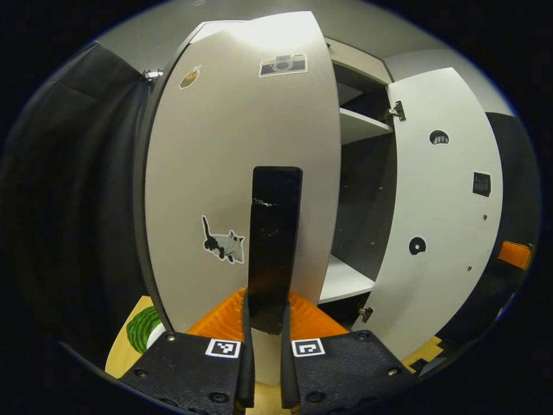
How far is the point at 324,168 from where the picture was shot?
0.13 metres

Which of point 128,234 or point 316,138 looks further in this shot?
point 128,234

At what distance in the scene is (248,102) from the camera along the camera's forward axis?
4.98 inches

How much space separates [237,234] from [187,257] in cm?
5.3

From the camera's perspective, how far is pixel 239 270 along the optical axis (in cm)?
14.5

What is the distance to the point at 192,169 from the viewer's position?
13.1cm

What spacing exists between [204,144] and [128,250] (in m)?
0.82

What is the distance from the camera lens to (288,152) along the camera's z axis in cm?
13.3

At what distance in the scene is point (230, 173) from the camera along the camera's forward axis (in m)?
0.13

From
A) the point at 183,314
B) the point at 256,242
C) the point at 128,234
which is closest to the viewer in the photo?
the point at 256,242

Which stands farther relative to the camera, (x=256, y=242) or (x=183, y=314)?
(x=183, y=314)

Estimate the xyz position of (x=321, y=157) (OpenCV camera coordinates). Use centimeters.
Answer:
(3.4, -4.2, 13.0)

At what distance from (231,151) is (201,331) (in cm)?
14.0

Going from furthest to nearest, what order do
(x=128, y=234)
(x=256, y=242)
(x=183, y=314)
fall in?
(x=128, y=234) > (x=183, y=314) > (x=256, y=242)

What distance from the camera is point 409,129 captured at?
0.22 meters

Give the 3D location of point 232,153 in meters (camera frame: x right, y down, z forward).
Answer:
(-0.033, -0.047, 0.132)

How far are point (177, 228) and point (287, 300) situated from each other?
0.11 m

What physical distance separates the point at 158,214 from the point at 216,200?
0.185 ft

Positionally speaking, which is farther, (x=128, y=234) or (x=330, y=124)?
(x=128, y=234)

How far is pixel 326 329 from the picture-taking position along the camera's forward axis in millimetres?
82

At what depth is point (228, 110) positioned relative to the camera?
0.416 ft

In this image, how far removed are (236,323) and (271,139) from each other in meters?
0.15

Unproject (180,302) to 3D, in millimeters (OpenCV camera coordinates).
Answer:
(-96, 110, 145)
